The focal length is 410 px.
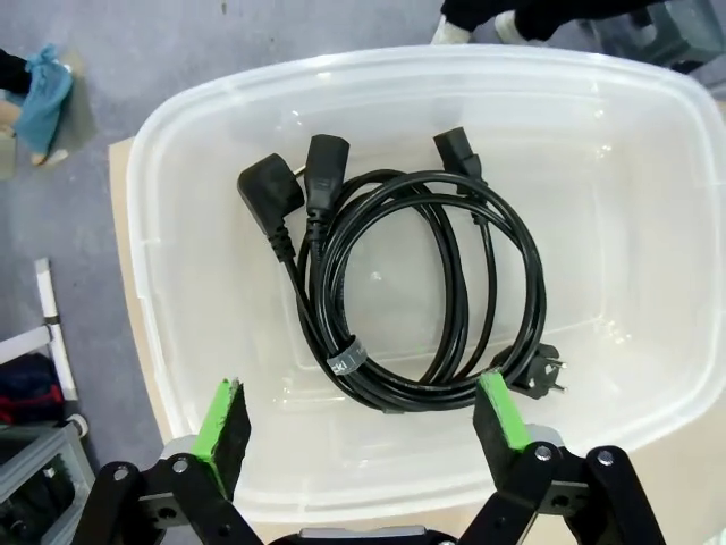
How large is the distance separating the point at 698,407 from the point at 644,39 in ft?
4.120

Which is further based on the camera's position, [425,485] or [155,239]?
[425,485]

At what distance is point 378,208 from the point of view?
0.761 ft

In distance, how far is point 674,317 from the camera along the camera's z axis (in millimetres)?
228

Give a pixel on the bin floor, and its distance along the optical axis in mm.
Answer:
[613,204], 269 mm

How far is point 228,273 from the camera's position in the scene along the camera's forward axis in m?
0.245

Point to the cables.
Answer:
(397, 295)

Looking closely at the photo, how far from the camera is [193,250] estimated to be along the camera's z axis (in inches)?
8.08

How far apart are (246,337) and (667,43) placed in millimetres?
1267

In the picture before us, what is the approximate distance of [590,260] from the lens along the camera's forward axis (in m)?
0.279

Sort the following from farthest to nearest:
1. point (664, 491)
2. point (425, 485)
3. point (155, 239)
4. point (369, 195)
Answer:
1. point (664, 491)
2. point (369, 195)
3. point (425, 485)
4. point (155, 239)

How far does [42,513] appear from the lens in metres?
0.895

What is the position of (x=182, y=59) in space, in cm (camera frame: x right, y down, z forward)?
(-56.1, -68.9, 106.8)

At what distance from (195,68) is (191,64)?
0.084 ft

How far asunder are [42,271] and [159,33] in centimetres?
88.8

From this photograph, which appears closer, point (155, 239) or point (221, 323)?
point (155, 239)

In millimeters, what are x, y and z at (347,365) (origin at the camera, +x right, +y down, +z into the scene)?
(-8, 46, 222)

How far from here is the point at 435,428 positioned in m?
0.238

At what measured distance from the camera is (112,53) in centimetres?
105.3
